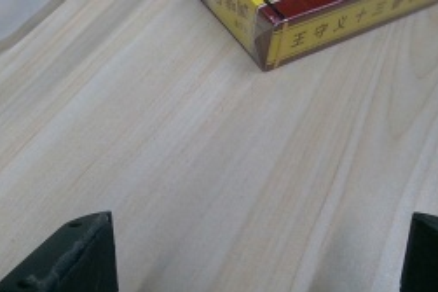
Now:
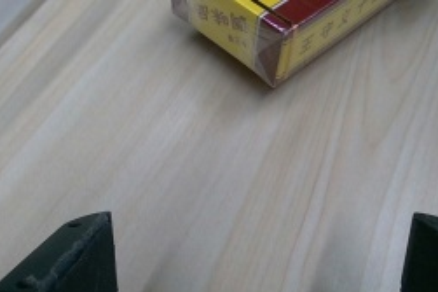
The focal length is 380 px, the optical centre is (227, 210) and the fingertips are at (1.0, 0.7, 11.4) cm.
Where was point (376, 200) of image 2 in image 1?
[395, 190]
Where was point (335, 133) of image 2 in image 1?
[360, 122]
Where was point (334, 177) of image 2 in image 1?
[355, 164]
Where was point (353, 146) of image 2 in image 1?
[376, 135]
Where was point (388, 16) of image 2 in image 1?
[417, 18]
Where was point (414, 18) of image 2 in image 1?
out of view
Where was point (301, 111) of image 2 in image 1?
[327, 98]
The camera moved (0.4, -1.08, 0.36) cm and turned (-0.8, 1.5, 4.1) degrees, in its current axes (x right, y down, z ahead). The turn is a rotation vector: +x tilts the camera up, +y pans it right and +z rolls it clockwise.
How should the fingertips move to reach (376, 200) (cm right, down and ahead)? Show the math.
Same point in image 1: (395, 190)
Lens distortion: small
With the camera's turn undone = (395, 190) rotated by (0.8, -1.5, -4.1) degrees = (381, 173)
Parallax in y = 173 - 200 = -27 px
Pixels from centre = 173 - 210 = -37 px
Depth = (focal length × move down - pixels from centre × move ahead) / parallax = (380 × (-1.08) - (-37) × 0.36) / (-27) = (-410.4 - (-13.32)) / (-27) = -397.08 / (-27) = 14.7 cm
Right of the camera = (x - centre x) × depth / focal length = (376 - 227) × 14.7 / 380 = 5.8 cm
Down from the camera = (y - centre y) × depth / focal length = (200 - 210) × 14.7 / 380 = -0.4 cm
From the fingertips = (right, down, depth) - fingertips = (5.8, -0.4, 14.7) - (1.0, 0.7, 11.4) = (4.8, -1.1, 3.3) cm
Between the fingers? no
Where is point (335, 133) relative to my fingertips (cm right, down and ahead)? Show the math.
Same point in image 1: (360, 122)
Lens distortion: small
With the camera's turn undone = (360, 122) rotated by (0.8, -1.5, -4.1) degrees = (343, 108)
Parallax in y = 108 - 133 = -25 px
Pixels from centre = 108 - 210 = -102 px
Depth = (focal length × move down - pixels from centre × move ahead) / parallax = (380 × (-1.08) - (-102) × 0.36) / (-25) = (-410.4 - (-36.72)) / (-25) = -373.68 / (-25) = 14.9 cm
Right of the camera = (x - centre x) × depth / focal length = (335 - 227) × 14.9 / 380 = 4.2 cm
Down from the camera = (y - centre y) × depth / focal length = (133 - 210) × 14.9 / 380 = -3.0 cm
From the fingertips = (right, down, depth) - fingertips = (4.2, -3.0, 14.9) - (1.0, 0.7, 11.4) = (3.2, -3.7, 3.5) cm
Between the fingers? no
